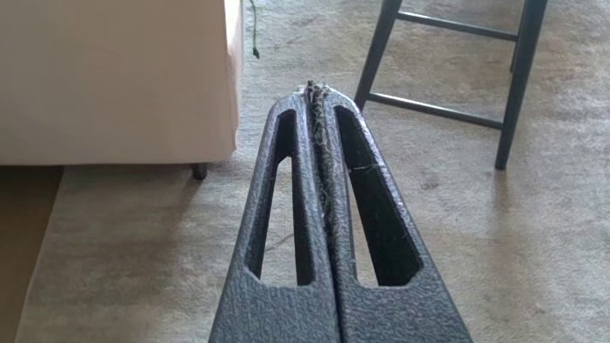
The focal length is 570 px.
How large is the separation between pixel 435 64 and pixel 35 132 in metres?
1.074

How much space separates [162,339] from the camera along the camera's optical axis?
3.662ft

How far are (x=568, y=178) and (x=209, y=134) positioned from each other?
2.827 ft

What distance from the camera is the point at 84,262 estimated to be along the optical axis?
3.953ft

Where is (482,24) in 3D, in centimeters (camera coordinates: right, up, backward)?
(53.5, 45.0, -172.8)

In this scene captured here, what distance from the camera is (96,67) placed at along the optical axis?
3.191ft

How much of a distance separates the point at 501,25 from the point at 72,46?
1291 mm

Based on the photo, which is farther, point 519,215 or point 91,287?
point 519,215

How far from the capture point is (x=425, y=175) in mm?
1380

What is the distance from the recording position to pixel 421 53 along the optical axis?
1.642 meters

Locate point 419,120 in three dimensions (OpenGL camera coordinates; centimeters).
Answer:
(29.4, 13.3, -148.5)

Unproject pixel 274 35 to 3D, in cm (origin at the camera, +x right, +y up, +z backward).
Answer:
(-9.6, 40.8, -166.9)

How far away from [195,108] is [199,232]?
0.321 metres

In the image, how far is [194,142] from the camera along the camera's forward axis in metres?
1.151

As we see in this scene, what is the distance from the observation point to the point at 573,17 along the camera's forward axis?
5.770 feet

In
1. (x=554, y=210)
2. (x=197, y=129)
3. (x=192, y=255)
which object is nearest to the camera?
(x=197, y=129)

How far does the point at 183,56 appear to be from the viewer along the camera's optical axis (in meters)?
0.966

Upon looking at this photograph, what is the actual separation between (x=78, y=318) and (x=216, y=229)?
13.22 inches

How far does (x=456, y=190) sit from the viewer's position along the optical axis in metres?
1.355

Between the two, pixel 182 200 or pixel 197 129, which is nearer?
pixel 197 129

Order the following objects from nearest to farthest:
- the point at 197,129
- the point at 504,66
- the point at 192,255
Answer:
the point at 197,129, the point at 192,255, the point at 504,66

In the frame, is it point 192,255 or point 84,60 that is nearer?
point 84,60

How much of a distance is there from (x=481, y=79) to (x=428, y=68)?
5.69 inches
